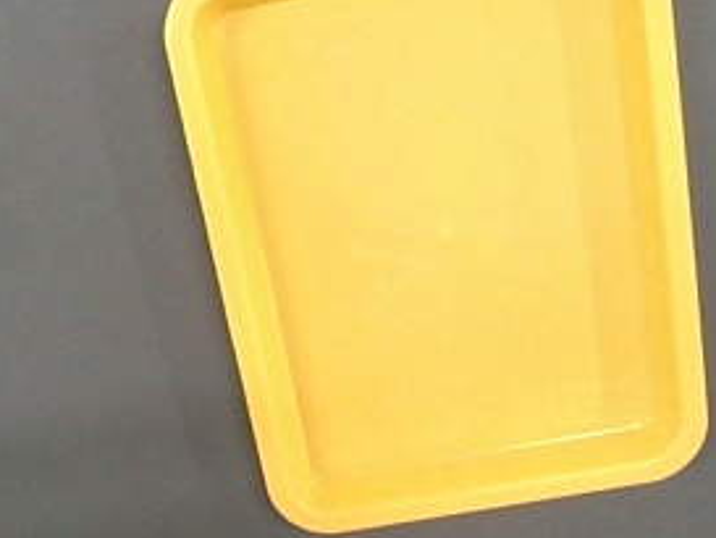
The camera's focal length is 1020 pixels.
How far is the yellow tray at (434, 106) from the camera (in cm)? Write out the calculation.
Real span ≈ 26.2 cm
Edge pixels: (215, 264), (684, 173)
Span in pixels = √((684 − 215)² + (264 − 173)²) = 478 px
Distance = focal length × real span ÷ span in pixels = 1020 × 26.2 ÷ 478 = 55.9 cm
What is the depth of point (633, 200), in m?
0.579
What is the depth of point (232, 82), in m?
0.566
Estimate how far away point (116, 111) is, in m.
0.578
